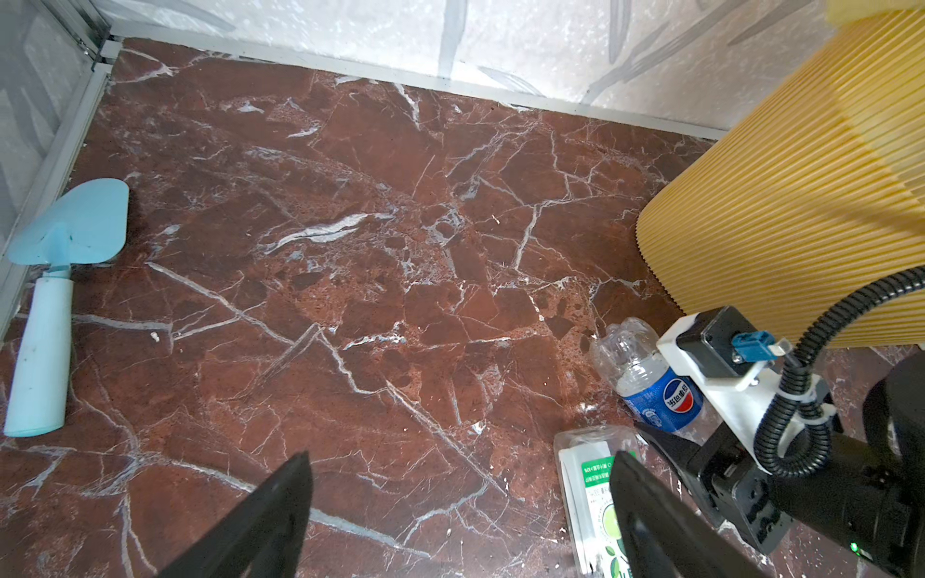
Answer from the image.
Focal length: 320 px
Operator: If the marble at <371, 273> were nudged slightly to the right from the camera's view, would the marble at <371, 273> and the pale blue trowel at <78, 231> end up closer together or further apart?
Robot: further apart
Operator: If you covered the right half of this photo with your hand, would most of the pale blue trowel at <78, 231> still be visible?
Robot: yes
